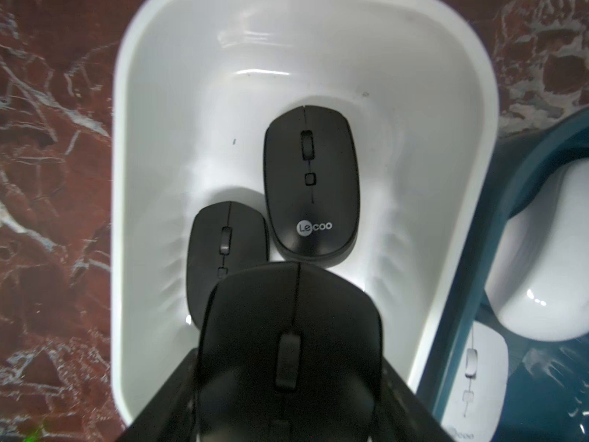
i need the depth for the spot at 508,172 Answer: 0.109 meters from the camera.
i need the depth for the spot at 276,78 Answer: 0.157 meters from the camera.
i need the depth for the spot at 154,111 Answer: 0.134 meters from the camera.
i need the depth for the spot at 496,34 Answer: 0.155 meters from the camera.
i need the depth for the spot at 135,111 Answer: 0.126 meters from the camera.
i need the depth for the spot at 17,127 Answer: 0.178 meters from the camera.
